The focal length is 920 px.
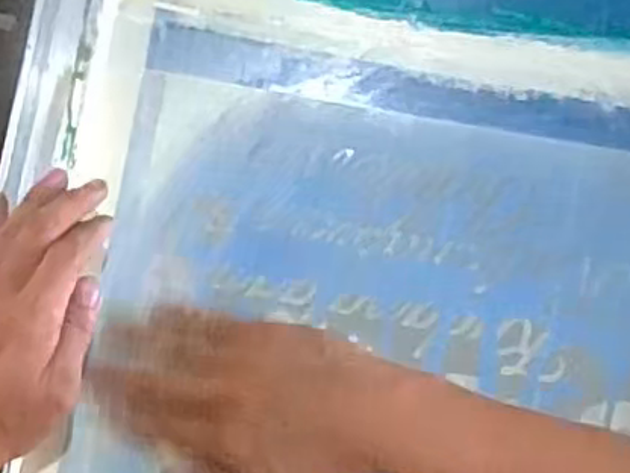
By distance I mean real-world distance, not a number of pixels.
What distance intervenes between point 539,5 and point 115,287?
0.294 metres

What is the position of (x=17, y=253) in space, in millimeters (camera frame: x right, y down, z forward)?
(-151, 8, 451)

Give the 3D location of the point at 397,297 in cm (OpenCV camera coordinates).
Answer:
(4.7, 3.7, 55.5)

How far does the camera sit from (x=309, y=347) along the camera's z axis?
0.488 m

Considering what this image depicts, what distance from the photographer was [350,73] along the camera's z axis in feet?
1.835

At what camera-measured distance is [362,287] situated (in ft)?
1.823

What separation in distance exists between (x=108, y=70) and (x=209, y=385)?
0.199m

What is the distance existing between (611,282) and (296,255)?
17.8 cm

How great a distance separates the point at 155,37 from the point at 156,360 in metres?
0.193

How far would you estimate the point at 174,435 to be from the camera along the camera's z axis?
49.2 cm

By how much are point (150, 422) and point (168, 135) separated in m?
0.165

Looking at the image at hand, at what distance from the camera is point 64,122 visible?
1.674ft

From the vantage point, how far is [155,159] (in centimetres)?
53.0

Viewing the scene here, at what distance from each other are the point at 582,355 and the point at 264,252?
19.1 centimetres

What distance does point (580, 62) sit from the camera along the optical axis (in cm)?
56.9

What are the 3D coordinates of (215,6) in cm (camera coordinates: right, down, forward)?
(-6.0, -13.5, 55.8)

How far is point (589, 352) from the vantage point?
54.9cm

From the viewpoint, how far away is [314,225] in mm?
553
